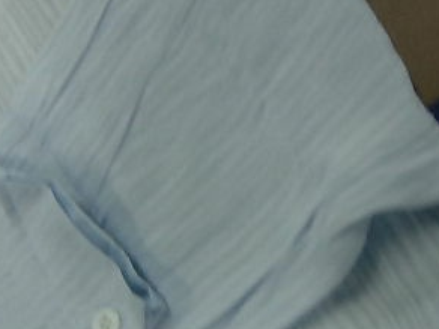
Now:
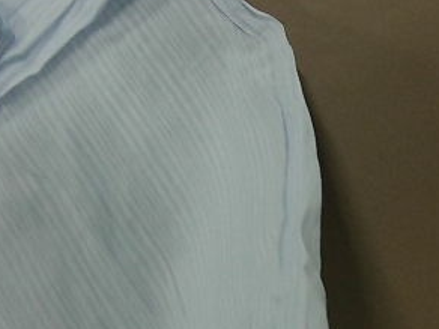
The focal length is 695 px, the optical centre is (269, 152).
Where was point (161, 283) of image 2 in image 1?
out of view
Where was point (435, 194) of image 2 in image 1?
out of view
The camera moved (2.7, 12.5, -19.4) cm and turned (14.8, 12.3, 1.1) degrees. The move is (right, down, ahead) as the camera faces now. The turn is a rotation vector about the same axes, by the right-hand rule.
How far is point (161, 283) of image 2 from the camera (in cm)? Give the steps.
In image 1: out of view, so can't triangulate
Estimated depth: about 38.1 cm
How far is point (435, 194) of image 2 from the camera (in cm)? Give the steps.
In image 1: out of view, so can't triangulate
Estimated depth: about 36.7 cm
